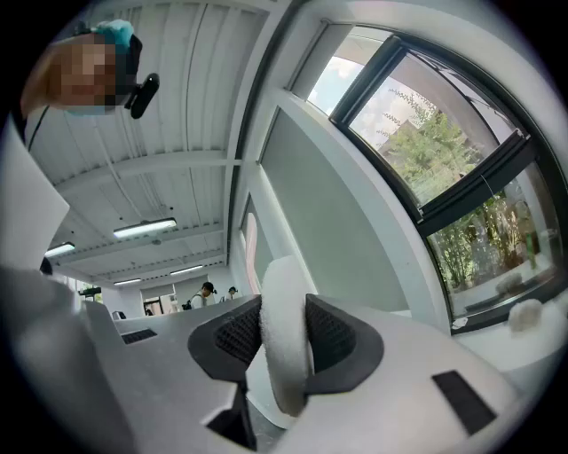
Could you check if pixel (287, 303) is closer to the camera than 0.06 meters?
Nope.
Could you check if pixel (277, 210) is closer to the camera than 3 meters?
Yep.
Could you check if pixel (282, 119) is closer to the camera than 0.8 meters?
Nope.
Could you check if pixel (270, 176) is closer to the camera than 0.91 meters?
Nope.
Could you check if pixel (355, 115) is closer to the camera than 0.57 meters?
Nope.
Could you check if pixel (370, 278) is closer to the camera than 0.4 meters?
Nope.
